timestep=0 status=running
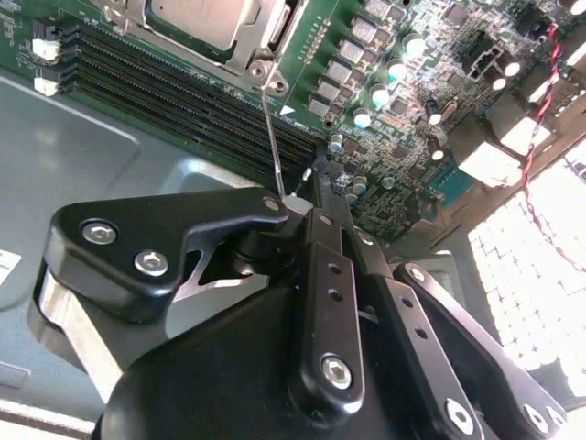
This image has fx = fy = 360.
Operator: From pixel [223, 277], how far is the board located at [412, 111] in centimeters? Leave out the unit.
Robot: 13.4
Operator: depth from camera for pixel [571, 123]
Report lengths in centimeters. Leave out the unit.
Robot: 15.2
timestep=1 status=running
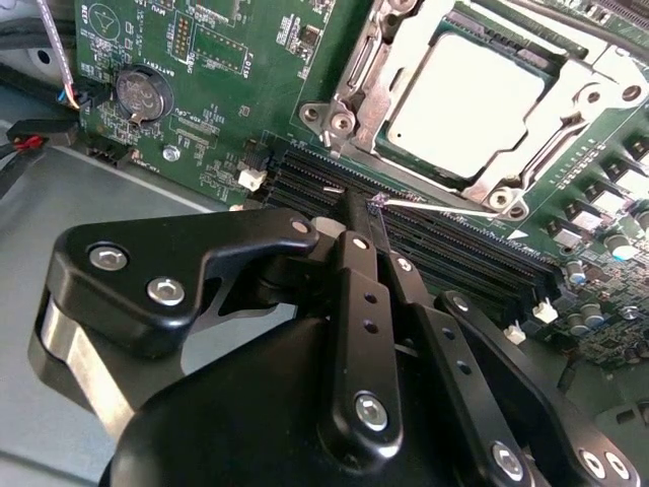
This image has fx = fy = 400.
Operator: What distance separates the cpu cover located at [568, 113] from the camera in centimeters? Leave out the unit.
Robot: 13.6
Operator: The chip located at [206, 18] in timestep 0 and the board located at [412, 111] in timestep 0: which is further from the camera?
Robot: board
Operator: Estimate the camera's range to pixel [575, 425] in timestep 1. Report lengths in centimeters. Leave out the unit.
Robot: 8.6
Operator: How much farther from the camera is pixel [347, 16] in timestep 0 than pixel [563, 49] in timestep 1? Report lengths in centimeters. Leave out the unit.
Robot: 3.3
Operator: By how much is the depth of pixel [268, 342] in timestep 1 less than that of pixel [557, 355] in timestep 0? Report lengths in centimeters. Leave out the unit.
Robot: 4.6
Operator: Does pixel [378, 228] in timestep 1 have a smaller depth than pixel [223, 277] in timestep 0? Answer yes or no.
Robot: No.
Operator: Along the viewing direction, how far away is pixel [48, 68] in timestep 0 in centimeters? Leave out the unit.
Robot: 17.3
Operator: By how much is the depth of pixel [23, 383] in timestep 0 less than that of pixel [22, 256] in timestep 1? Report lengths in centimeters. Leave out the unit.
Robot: 3.0
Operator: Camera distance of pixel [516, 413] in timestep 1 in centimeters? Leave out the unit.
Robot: 9.4
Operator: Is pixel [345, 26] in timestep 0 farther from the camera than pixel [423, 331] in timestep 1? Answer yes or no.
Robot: Yes.
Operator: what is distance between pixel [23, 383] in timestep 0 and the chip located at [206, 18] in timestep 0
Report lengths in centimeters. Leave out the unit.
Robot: 15.5
